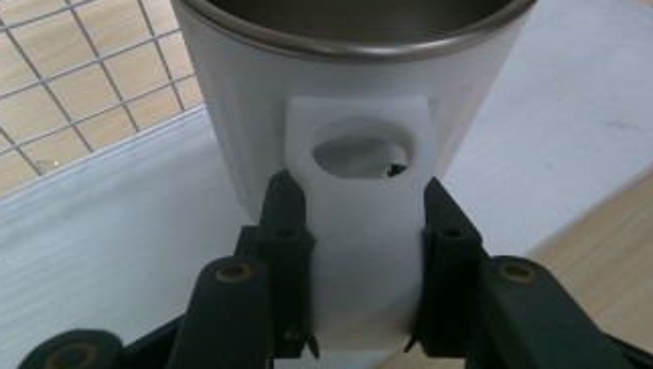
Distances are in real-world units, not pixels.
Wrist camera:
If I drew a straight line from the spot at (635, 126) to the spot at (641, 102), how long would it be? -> ~0.019 metres
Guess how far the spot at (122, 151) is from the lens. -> ~0.210 metres
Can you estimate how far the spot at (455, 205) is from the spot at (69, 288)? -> ~0.156 metres
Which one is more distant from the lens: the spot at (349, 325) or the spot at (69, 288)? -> the spot at (69, 288)
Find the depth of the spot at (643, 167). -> ~0.199 metres
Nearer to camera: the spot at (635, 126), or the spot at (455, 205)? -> the spot at (455, 205)
